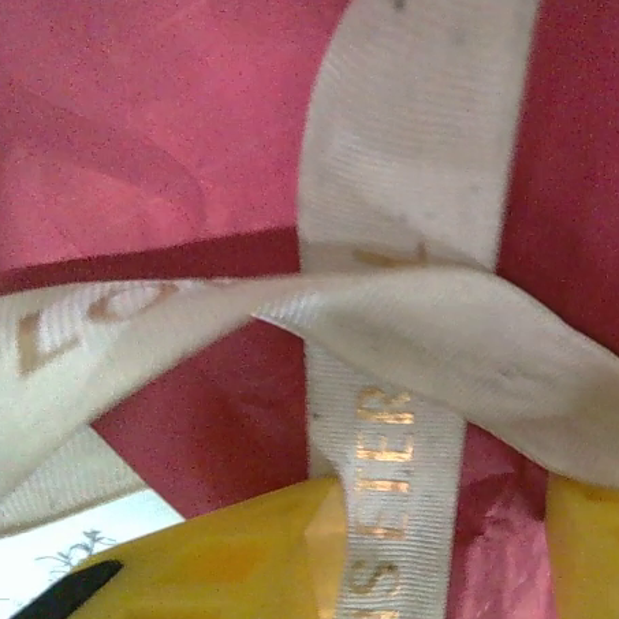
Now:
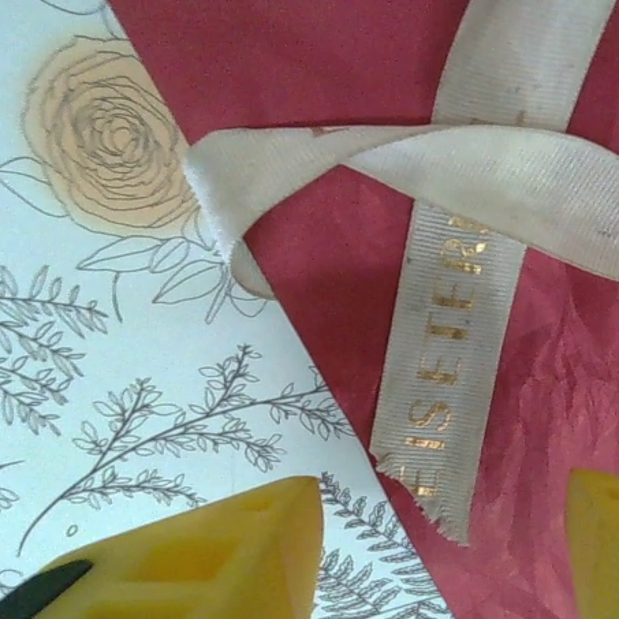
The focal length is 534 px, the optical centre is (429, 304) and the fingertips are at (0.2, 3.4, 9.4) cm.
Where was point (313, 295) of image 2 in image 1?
[190, 469]
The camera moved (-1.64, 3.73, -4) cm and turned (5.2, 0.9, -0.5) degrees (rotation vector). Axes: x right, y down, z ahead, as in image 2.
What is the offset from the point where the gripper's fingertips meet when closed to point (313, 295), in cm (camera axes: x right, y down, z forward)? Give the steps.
In image 1: (190, 469)
Lens distortion: small
Corrected for the turn = (190, 469) rotated by (-5.2, -0.9, 0.5) degrees = (170, 523)
Disparity in y = 523 - 295 = 228 px
Pixels from centre = 523 - 304 = 219 px
Depth = (focal length * move down - pixels from centre * move ahead) / disparity = (534 * 3.73 - 219 * (-4)) / 228 = (1991.82 - (-876)) / 228 = 2867.82 / 228 = 12.6 cm
Right of the camera = (x - centre x) * depth / focal length = (313 - 429) * 12.6 / 534 = -2.7 cm
Down from the camera = (y - centre y) * depth / focal length = (295 - 304) * 12.6 / 534 = -0.2 cm
Offset = (right, down, depth) - fingertips = (-2.7, -0.2, 12.6) - (0.2, 3.4, 9.4) = (-2.9, -3.6, 3.2) cm
Between the fingers? no
